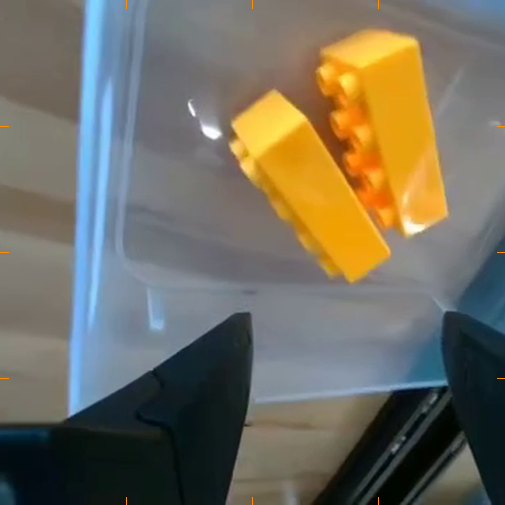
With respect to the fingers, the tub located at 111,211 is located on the left.
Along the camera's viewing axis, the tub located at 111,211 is 0.158 m out.
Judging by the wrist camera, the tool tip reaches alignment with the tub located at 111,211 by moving up.
